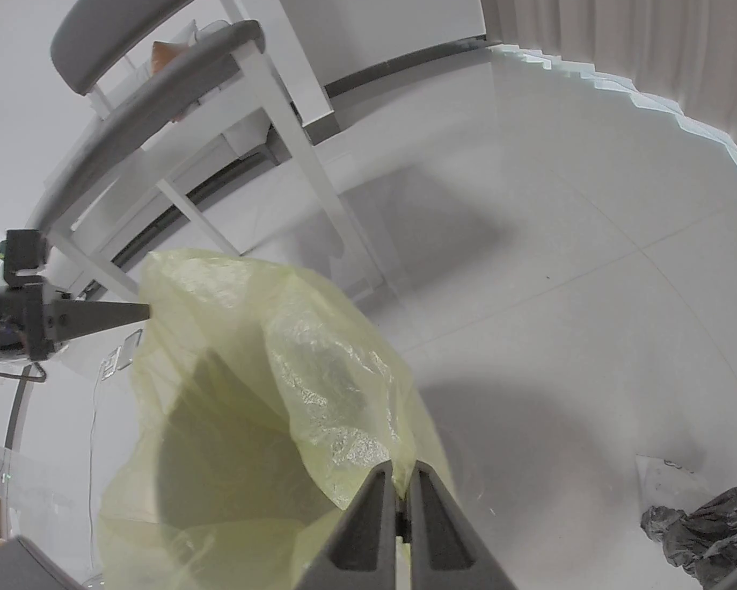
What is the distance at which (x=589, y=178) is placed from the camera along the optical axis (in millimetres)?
493

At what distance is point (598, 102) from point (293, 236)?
1119mm

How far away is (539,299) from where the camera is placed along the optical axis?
38.8 centimetres

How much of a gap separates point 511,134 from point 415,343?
69.0cm

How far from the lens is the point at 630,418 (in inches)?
9.51

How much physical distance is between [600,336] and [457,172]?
50.8 cm

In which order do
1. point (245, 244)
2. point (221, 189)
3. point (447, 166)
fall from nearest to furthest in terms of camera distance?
point (447, 166)
point (245, 244)
point (221, 189)

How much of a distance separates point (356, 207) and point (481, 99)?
2.366ft

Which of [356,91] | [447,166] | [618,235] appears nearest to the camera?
[618,235]

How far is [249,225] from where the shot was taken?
0.897m

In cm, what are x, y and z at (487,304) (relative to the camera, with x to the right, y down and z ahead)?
(18.9, 1.4, 41.8)

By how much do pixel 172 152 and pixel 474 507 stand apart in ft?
1.802

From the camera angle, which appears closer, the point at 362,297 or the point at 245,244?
the point at 362,297

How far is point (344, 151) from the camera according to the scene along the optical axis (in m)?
0.959

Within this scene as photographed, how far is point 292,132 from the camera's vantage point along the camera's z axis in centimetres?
30.0

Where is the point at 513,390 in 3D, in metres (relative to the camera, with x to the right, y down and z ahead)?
(0.194, 0.127, 0.330)

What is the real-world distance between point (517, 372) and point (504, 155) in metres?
0.577

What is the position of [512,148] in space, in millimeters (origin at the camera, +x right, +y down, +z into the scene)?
(373, -401, 644)

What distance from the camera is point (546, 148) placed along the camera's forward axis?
59.9 centimetres

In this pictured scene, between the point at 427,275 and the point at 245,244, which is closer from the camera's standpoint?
the point at 427,275

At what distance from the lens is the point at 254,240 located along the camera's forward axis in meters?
0.822

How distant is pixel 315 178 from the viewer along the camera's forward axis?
1.149 ft

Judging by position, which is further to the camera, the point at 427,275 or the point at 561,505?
the point at 427,275
